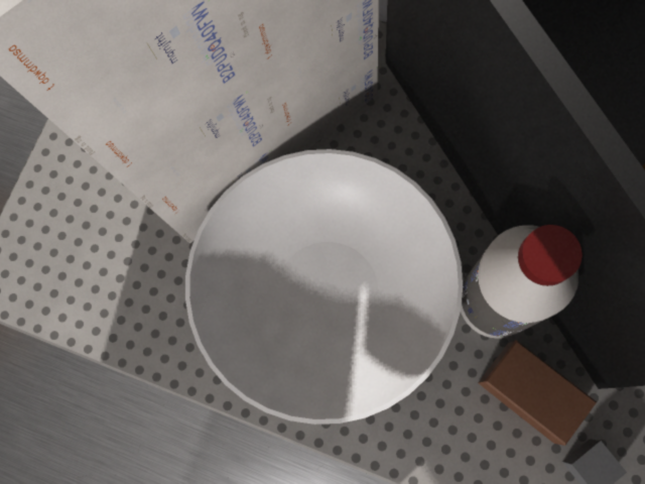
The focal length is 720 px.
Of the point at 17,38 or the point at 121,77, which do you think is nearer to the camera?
the point at 17,38

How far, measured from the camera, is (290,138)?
525 millimetres

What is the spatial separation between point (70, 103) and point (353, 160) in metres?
0.239

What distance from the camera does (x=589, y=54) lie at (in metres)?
0.567

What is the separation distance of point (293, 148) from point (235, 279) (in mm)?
109

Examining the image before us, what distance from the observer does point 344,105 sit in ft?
1.784

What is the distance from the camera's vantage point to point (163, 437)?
1.325m

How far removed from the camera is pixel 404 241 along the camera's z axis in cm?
53.2

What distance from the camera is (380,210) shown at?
1.759 feet

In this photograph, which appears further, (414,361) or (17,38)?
(414,361)

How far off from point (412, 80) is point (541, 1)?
141 mm

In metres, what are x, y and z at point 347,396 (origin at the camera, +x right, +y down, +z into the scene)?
(0.017, 0.108, 0.501)

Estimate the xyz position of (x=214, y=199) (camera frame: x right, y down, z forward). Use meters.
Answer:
(-0.078, -0.031, 0.519)

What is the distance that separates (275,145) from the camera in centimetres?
51.6

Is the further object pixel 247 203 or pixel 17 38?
pixel 247 203

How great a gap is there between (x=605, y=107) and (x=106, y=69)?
0.399 meters

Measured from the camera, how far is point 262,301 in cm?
53.9

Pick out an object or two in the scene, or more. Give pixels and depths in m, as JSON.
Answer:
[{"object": "cube", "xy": [594, 464], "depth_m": 0.478}, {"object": "bottle", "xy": [521, 279], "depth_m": 0.386}, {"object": "block", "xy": [537, 392], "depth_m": 0.482}, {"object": "bowl", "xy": [324, 286], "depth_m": 0.539}]
